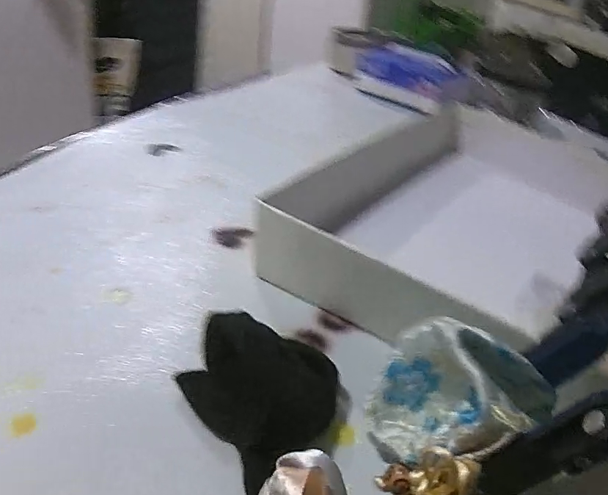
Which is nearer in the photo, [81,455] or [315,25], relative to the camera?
[81,455]

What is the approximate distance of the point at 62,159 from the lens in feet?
1.56

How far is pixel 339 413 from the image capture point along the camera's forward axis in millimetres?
246

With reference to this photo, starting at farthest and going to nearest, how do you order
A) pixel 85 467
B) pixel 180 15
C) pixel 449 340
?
pixel 180 15, pixel 85 467, pixel 449 340

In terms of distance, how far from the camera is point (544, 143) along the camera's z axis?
49.8 centimetres

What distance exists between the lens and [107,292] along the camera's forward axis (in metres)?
0.31

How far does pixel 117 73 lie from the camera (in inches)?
50.29

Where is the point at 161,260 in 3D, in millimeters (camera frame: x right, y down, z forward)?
(-90, 6, 343)

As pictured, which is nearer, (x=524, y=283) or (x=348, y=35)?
(x=524, y=283)

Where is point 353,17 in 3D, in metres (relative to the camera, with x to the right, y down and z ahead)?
(0.173, -0.862, 1.892)

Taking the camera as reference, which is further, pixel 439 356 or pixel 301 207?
pixel 301 207

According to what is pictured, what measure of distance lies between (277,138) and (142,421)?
14.07 inches

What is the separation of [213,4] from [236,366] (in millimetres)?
2343

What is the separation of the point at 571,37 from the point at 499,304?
5.292ft

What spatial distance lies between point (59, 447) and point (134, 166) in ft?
0.98

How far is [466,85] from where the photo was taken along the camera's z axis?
2.171 feet

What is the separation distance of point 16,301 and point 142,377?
0.365ft

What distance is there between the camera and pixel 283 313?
1.001ft

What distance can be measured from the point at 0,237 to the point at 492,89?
1.796 feet

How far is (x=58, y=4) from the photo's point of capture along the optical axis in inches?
39.94

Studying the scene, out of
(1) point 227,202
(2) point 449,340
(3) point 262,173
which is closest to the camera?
(2) point 449,340

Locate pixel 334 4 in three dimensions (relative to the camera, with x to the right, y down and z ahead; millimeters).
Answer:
(108, -924, 1914)

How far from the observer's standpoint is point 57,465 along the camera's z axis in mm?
207
